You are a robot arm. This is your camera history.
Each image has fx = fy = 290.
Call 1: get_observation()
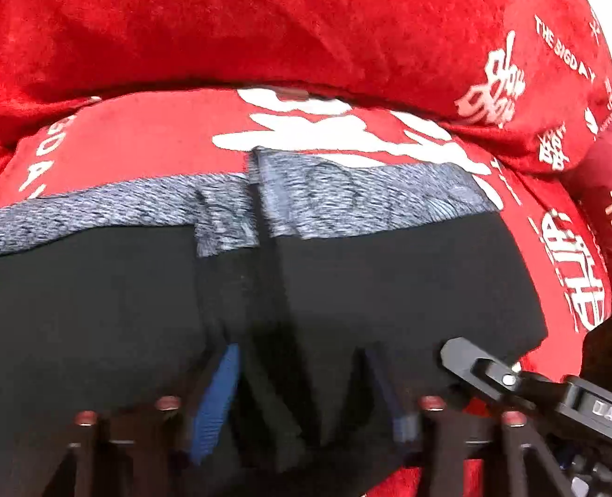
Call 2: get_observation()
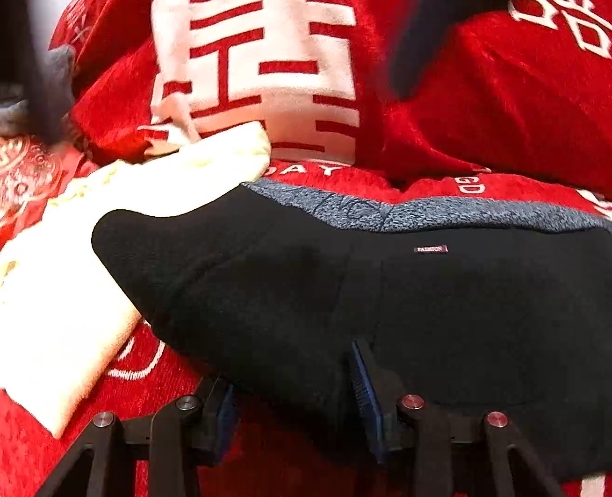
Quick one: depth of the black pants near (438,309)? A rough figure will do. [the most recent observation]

126 millimeters

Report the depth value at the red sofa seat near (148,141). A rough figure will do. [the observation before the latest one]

194 millimeters

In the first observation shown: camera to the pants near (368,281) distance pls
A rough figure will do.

139 millimeters

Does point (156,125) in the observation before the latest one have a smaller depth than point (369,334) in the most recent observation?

No

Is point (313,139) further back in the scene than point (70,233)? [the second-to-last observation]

Yes

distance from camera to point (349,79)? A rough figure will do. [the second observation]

307 millimeters

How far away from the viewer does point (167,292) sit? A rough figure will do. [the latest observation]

96 millimeters

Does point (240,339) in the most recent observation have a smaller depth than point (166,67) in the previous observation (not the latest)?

Yes

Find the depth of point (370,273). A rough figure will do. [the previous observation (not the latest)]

142 millimeters

